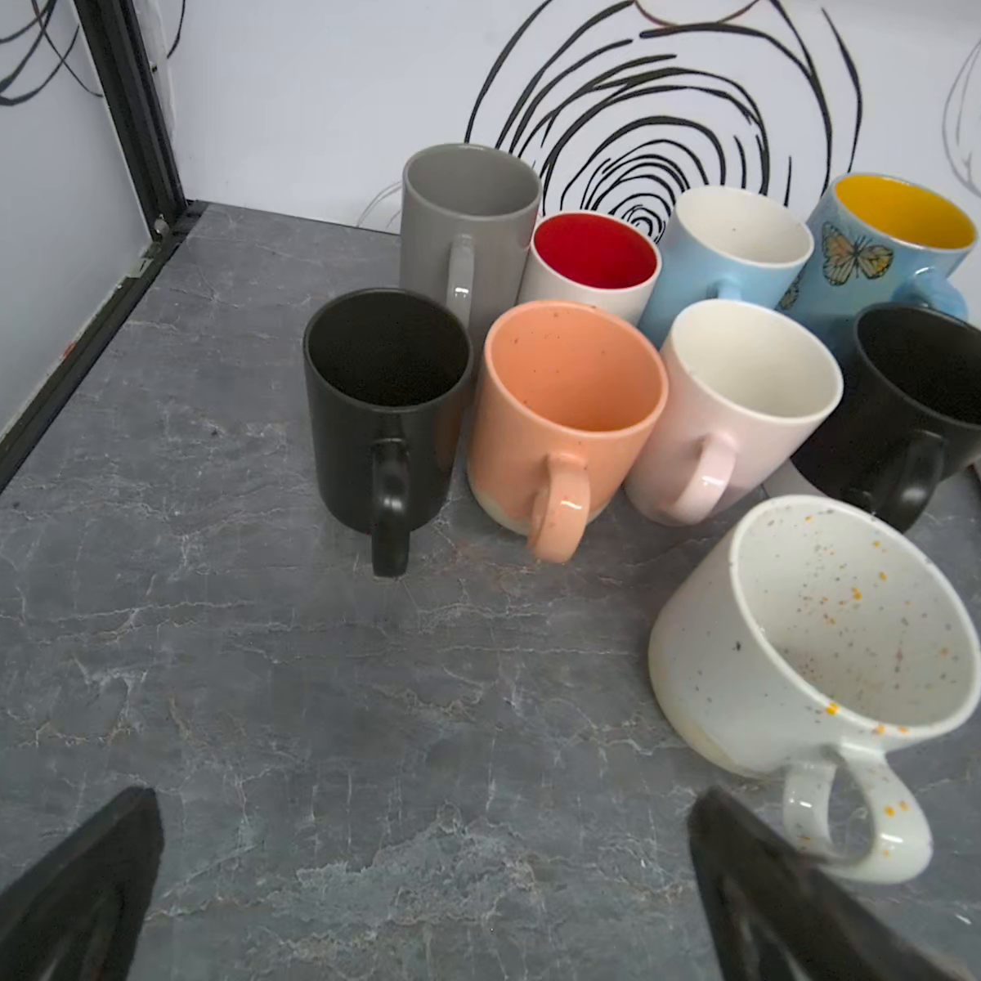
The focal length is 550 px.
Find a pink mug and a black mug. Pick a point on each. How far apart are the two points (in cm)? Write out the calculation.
Pink mug: at (754, 376), depth ≈ 29.8 cm
Black mug: at (390, 352), depth ≈ 29.9 cm
Gap across the image ≈ 19.8 cm
Depth gap = 29.9 - 29.8 = 0.1 cm
Distance = sqrt(gap across the image^2 + depth gap^2) = sqrt(19.8^2 + 0.1^2) = 19.8 cm
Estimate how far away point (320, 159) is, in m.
0.492
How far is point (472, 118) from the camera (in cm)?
45.3
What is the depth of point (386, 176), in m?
0.494
